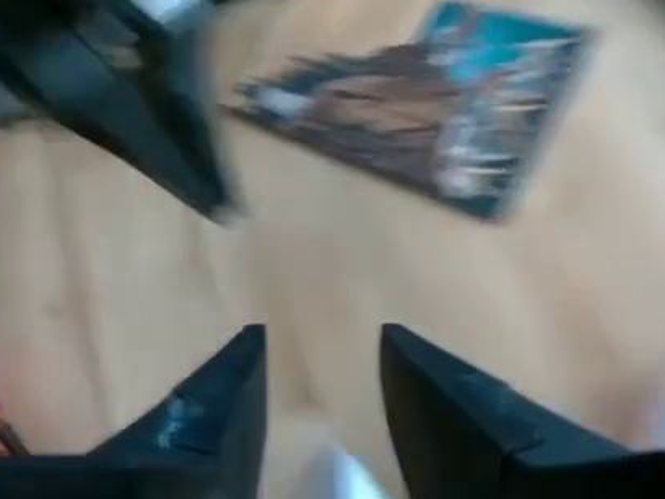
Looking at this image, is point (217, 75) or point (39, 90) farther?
point (217, 75)

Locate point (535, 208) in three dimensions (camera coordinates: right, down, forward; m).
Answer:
(0.125, -0.025, 0.342)

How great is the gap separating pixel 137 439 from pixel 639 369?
31.0 cm

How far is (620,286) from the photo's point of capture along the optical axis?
1.047ft

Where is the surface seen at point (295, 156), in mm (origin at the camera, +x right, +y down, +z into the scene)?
(-27, -66, 375)

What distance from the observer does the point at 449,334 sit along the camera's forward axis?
318mm

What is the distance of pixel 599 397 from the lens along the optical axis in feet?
0.98

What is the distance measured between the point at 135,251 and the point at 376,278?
169mm

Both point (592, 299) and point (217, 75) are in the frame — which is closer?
point (592, 299)

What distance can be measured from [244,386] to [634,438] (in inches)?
11.20

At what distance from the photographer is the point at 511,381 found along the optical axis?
0.30 metres

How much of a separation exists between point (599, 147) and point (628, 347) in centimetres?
12.8

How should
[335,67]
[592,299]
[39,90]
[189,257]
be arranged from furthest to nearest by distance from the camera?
[335,67], [189,257], [592,299], [39,90]

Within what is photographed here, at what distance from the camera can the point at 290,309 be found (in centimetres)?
33.3

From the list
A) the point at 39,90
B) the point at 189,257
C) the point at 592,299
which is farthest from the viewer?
the point at 189,257

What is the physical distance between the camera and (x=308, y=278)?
34.0cm

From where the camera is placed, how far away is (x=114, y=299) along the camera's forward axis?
1.144ft

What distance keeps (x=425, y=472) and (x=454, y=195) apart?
0.915ft

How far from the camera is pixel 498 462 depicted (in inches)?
2.44

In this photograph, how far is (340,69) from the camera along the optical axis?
39.2 cm

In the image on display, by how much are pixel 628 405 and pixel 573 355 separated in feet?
0.12

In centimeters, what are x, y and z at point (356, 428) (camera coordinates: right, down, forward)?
(1.3, 10.2, 30.3)

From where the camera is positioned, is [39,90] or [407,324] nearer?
[39,90]
